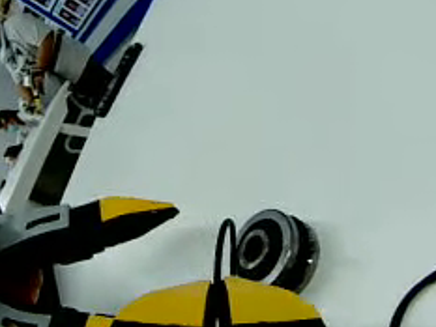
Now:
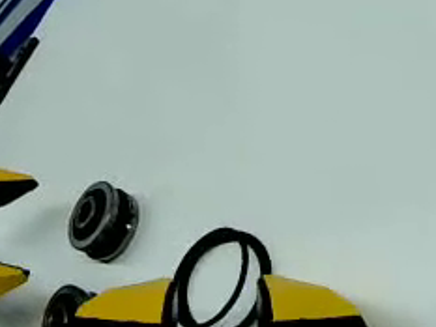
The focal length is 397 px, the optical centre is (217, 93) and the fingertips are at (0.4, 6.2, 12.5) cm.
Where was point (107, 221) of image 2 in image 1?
[287, 260]
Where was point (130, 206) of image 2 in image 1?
[309, 240]
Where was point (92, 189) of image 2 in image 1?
[259, 219]
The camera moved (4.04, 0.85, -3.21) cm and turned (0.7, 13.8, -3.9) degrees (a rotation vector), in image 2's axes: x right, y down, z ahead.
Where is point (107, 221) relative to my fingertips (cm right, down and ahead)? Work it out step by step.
Match in image 1: (287, 260)
Lens distortion: too large to triangulate
Depth by eye ≈ 18.7 cm
Right of the camera ≈ -5.5 cm
Down from the camera ≈ 6.5 cm
Offset = (right, down, depth) - fingertips = (-5.5, 6.5, 18.7) - (0.4, 6.2, 12.5) = (-5.9, 0.3, 6.2) cm
If I closed now, would that point be between the fingertips? no
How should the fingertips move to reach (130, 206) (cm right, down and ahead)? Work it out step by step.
Match in image 1: (309, 240)
Lens distortion: too large to triangulate
Depth by eye ≈ 20.2 cm
Right of the camera ≈ -4.6 cm
Down from the camera ≈ 6.0 cm
Offset = (right, down, depth) - fingertips = (-4.6, 6.0, 20.2) - (0.4, 6.2, 12.5) = (-5.0, -0.2, 7.7) cm
If I closed now, would that point be between the fingertips? no
